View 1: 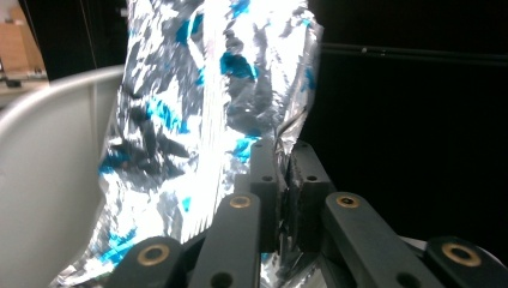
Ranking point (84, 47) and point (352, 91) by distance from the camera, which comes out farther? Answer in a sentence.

Of point (84, 47) and point (352, 91), the more remote from the camera is point (84, 47).

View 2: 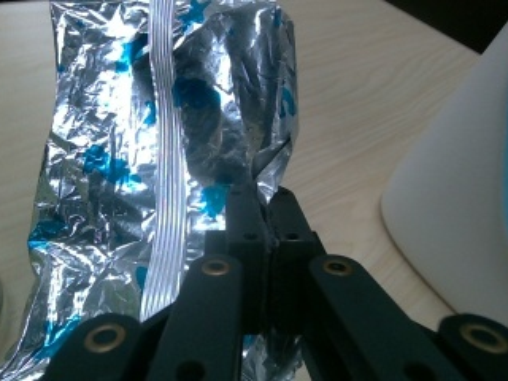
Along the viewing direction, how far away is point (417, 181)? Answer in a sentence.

The depth of point (417, 181) is 21.5cm.

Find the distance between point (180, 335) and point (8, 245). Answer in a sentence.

The direct distance between point (180, 335) and point (8, 245) works out to 15.9cm.

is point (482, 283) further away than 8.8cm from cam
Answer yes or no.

Yes.

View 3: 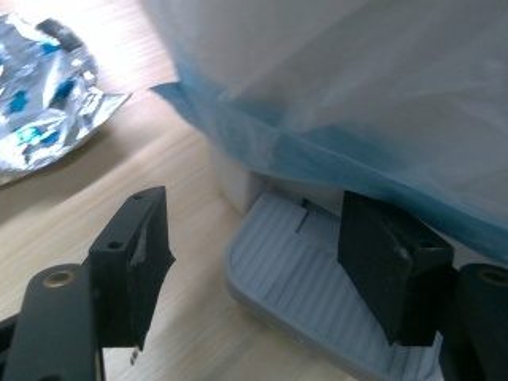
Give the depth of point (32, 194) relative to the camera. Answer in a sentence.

The image puts point (32, 194) at a depth of 14.5cm.

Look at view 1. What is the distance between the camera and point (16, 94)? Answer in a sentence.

The range from the camera to point (16, 94) is 129.1cm.

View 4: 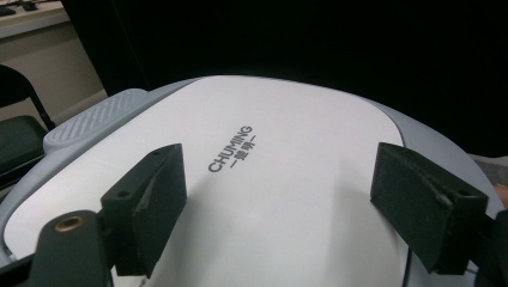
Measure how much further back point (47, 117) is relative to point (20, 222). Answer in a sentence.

Behind point (20, 222), at a greater camera distance, sits point (47, 117), by 87.6cm.

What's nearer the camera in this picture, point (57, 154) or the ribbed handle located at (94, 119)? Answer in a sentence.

Of the two, point (57, 154) and the ribbed handle located at (94, 119), the one nearest the camera is point (57, 154).

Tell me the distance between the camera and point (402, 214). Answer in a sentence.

The camera sees point (402, 214) at a depth of 8.1cm.

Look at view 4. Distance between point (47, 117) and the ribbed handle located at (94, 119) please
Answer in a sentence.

Going straight from point (47, 117) to the ribbed handle located at (94, 119) covers 106.1cm.

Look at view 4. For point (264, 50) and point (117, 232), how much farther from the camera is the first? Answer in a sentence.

The depth gap between point (117, 232) and the farther point (264, 50) is 105.3cm.

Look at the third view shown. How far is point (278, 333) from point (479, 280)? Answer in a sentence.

The actual distance between point (278, 333) and point (479, 280) is close to 7.4cm.

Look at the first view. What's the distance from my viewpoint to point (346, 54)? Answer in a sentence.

Measured from the camera, point (346, 54) is 101.6cm away.

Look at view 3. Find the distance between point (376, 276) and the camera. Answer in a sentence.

From the lens, point (376, 276) is about 8.3cm away.

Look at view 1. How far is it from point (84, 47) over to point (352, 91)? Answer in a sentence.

The real-world distance between point (84, 47) and point (352, 91) is approximately 125.3cm.

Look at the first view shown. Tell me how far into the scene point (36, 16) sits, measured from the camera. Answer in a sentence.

The distance between the camera and point (36, 16) comes out to 106.2cm.

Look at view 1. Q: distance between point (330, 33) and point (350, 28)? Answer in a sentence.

As the crow flies, point (330, 33) to point (350, 28) is 7.2cm.

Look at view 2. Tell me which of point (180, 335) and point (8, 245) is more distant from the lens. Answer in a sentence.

Between point (180, 335) and point (8, 245), the greater distance from the camera belongs to point (8, 245).

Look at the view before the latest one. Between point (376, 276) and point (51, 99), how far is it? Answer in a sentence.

The estimated distance from point (376, 276) to point (51, 99) is 17.3cm.

